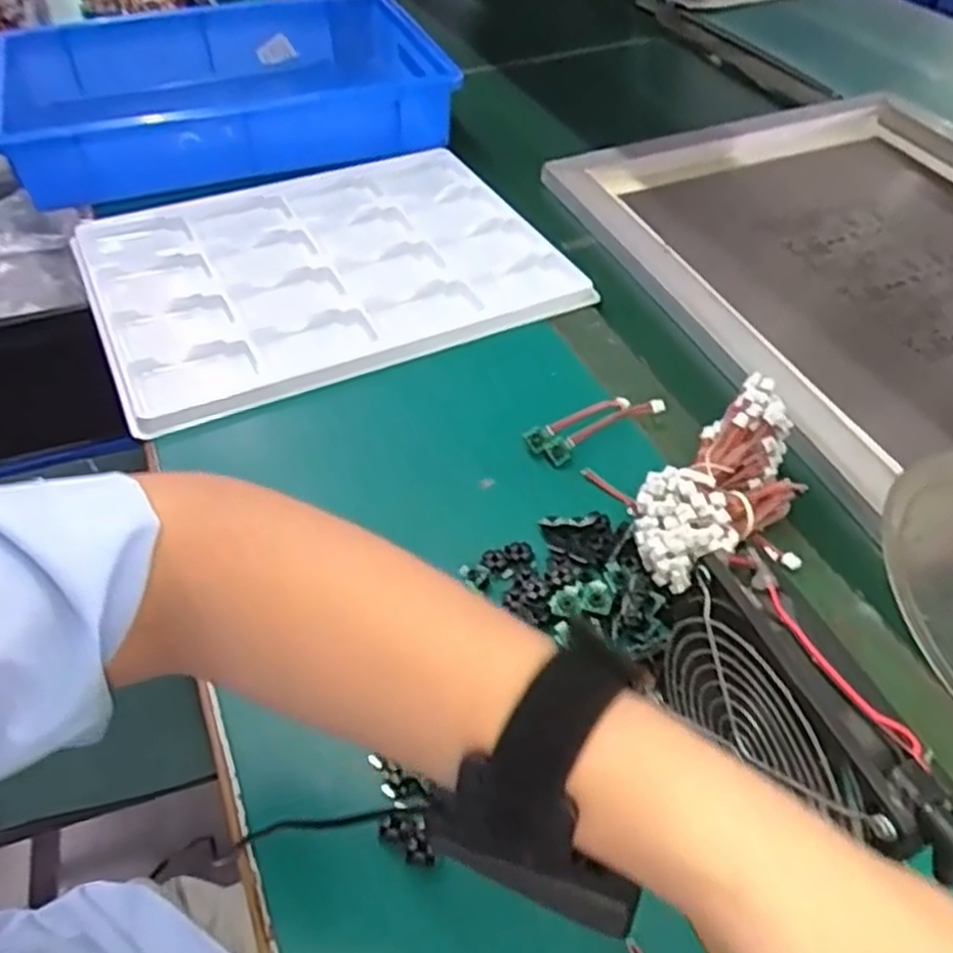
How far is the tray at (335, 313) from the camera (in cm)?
67.0
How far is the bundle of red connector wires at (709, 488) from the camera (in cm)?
47.5
